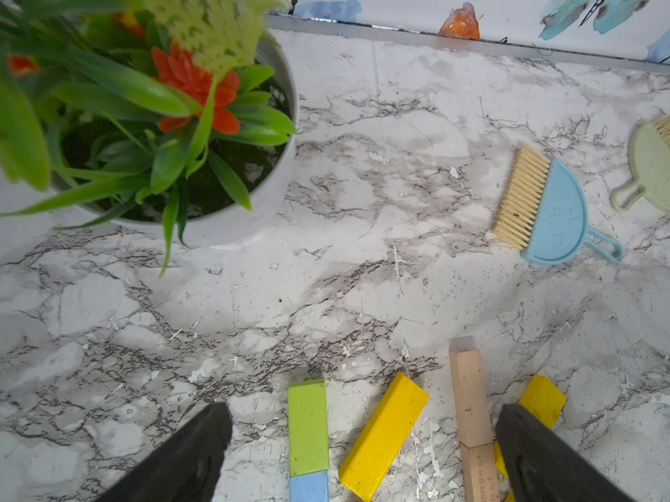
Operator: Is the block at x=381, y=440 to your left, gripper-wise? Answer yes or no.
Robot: No.
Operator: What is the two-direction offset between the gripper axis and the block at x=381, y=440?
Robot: Right by 1.6 centimeters, down by 14.1 centimeters.
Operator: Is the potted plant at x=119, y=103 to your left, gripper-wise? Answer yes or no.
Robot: Yes.
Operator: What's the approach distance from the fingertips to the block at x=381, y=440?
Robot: 7.9 centimeters.
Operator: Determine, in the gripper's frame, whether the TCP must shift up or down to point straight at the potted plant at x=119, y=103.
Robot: Up.
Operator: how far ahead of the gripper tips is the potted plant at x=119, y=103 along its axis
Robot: 3.4 centimeters.
